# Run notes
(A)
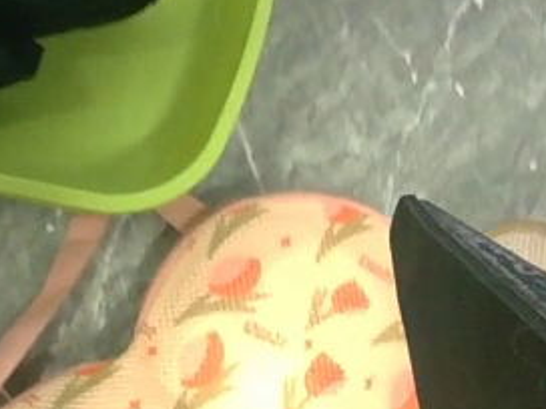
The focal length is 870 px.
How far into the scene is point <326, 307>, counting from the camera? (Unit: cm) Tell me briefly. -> 44.7 centimeters.
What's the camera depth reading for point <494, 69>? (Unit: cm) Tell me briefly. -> Roughly 59.2 centimeters.
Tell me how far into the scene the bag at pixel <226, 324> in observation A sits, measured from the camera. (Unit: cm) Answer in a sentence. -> That's 43.4 centimeters.
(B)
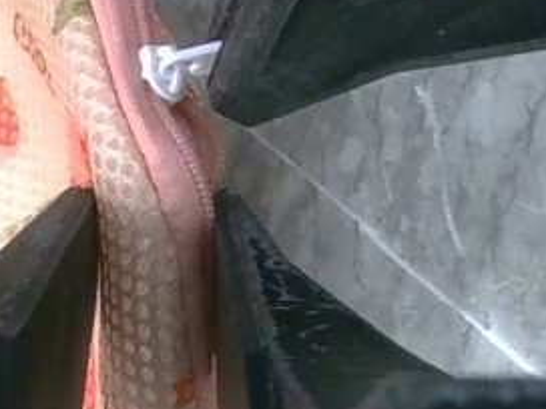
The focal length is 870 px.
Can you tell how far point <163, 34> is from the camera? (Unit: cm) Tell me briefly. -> Somewhere near 14.8 centimeters.
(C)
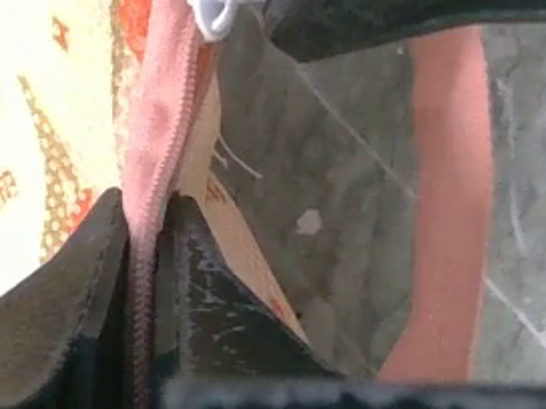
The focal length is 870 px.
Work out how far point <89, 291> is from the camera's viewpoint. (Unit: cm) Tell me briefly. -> About 9.7 centimeters from the camera.
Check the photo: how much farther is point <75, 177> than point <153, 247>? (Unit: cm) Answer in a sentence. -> That's about 3.4 centimeters.
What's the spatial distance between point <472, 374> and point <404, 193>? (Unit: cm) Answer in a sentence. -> It comes to 5.1 centimeters.
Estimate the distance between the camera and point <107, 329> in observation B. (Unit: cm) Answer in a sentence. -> The camera is 14.0 centimeters from point <107, 329> in observation B.
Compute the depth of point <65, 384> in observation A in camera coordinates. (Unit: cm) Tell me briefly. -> Estimated at 41.7 centimeters.
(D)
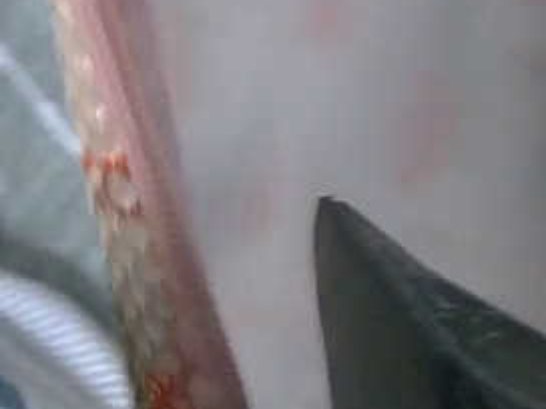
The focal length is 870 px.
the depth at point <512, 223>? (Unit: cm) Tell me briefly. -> 22.7 centimeters, roughly.
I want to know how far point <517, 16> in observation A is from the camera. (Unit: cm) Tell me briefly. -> About 61.2 centimeters from the camera.
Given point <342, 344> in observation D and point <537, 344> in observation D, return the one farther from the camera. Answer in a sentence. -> Point <342, 344> in observation D is further away.
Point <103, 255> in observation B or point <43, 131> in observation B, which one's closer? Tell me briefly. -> Should be point <103, 255> in observation B.
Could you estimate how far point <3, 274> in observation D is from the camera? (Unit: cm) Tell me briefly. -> 30.3 centimeters or so.
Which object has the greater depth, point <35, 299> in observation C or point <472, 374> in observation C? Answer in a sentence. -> I think point <472, 374> in observation C.
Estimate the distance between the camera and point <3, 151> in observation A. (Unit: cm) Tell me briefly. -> Roughly 47.4 centimeters from the viewpoint.
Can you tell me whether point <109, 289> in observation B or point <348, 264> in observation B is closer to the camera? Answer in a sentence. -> It looks like point <109, 289> in observation B is nearer.
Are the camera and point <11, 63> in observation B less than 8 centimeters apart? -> No.
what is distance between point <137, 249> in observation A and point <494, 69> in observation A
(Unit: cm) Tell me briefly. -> Somewhere around 27.5 centimeters.
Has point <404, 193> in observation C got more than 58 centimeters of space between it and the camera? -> No.
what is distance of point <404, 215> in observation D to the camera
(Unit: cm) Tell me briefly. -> Looks like 22.9 centimeters.
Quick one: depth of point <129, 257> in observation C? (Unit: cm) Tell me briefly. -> Roughly 11.7 centimeters from the viewpoint.
